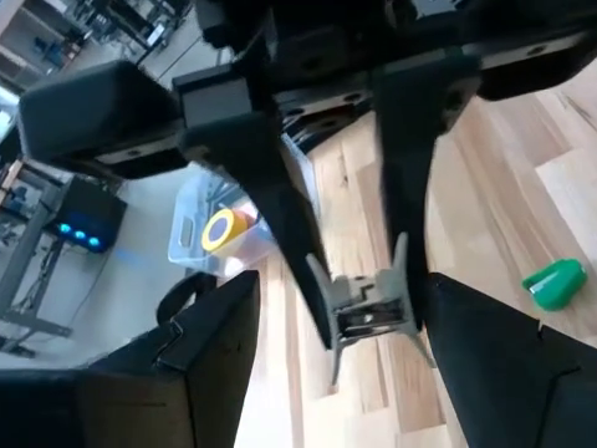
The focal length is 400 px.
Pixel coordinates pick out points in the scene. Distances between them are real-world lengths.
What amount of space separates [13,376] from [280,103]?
0.380 ft

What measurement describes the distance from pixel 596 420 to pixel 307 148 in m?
0.55

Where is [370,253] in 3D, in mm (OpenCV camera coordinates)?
(74, 30, 416)

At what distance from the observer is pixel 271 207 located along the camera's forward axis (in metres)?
0.12

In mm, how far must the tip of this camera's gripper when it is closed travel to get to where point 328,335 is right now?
22

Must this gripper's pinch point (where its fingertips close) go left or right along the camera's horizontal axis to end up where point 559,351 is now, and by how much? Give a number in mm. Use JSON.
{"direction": "right", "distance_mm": 29}

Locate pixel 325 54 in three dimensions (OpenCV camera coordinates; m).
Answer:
(0.008, -0.050, 0.118)

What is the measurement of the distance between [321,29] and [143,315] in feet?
8.71

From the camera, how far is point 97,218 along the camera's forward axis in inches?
130.53

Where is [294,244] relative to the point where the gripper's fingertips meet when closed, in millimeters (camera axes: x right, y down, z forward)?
(-15, -14, 14)

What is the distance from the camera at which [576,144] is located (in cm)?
32.4

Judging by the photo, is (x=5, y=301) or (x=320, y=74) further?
(x=5, y=301)

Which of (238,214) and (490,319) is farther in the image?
(238,214)

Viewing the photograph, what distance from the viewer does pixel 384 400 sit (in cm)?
32.9

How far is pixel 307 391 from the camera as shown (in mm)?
384

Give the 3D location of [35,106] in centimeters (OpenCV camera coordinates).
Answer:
(-7.8, -3.5, 12.0)

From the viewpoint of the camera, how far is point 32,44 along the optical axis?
14.865ft

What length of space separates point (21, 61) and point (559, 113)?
17.950ft

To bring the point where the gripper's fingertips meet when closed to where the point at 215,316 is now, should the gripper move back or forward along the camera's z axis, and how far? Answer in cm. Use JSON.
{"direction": "back", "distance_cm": 3.2}

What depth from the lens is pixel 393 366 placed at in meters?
0.34

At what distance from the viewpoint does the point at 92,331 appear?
287.6cm

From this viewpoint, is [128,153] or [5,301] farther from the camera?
[5,301]

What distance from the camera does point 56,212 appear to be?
10.285 ft

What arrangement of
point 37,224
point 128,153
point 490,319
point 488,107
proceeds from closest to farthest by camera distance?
point 490,319
point 128,153
point 488,107
point 37,224

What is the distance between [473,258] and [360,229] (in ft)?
0.44

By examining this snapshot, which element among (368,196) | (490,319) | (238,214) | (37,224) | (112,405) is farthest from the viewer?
(37,224)

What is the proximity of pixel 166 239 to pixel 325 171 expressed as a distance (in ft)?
8.10
